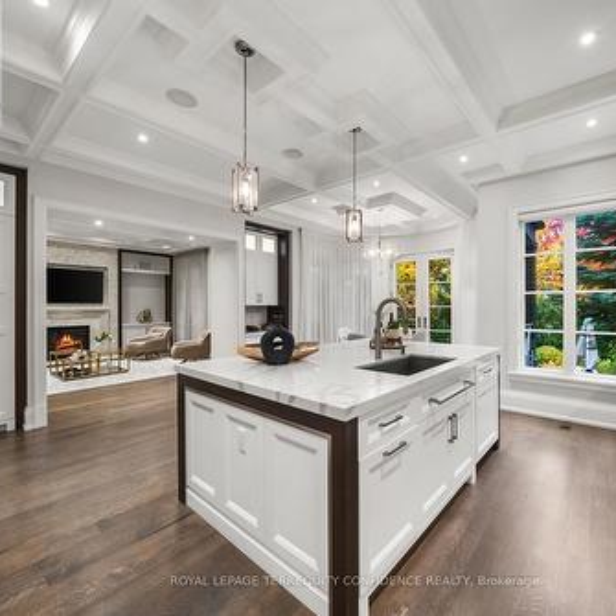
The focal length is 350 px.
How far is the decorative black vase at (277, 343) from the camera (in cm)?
205.3
